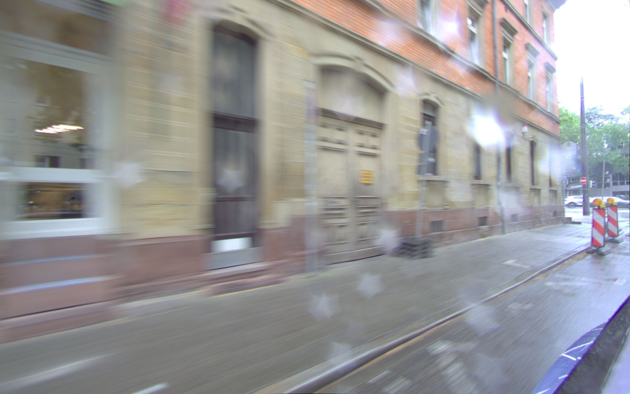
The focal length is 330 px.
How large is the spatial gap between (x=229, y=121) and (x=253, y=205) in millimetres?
1341

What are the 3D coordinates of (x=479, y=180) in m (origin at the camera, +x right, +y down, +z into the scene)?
(5.40, -0.41, 10.42)

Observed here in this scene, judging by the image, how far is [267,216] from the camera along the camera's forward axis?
527 centimetres

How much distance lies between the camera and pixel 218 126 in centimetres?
498

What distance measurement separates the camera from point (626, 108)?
56.0 m

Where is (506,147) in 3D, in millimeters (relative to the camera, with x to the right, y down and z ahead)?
(8119, -1819, 13508)

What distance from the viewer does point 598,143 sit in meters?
61.4

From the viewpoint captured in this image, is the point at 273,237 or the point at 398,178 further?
the point at 398,178

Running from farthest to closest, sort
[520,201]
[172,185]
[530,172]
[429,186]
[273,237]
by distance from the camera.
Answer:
1. [530,172]
2. [520,201]
3. [429,186]
4. [273,237]
5. [172,185]

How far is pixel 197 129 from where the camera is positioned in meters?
4.52

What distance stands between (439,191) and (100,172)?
787 cm

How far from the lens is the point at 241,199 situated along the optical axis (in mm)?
5166

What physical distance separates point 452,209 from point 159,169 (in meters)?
7.86

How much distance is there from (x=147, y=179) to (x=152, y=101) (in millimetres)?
979

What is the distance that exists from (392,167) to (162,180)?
5124 millimetres

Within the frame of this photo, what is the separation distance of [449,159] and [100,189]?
8488 millimetres

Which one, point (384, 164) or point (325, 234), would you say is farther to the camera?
point (384, 164)

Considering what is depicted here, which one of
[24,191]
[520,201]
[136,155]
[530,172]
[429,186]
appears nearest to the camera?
[136,155]

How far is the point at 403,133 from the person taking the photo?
789cm

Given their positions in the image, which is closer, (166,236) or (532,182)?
(166,236)

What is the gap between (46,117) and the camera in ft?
23.4

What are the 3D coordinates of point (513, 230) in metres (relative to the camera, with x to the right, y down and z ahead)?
(7.62, 1.37, 12.28)

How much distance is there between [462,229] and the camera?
31.5 ft
